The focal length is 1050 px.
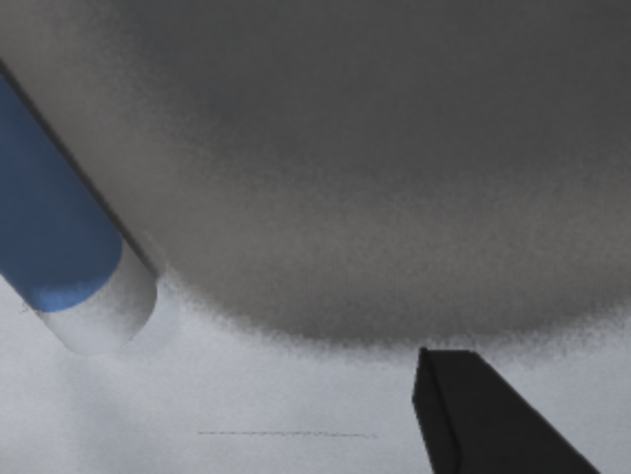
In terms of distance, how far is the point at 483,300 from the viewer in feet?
0.615

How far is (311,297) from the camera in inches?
7.33

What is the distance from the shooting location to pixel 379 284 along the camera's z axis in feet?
0.603

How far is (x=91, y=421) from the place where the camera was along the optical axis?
0.705ft

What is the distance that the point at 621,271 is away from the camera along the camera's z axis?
0.598ft

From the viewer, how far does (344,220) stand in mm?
172
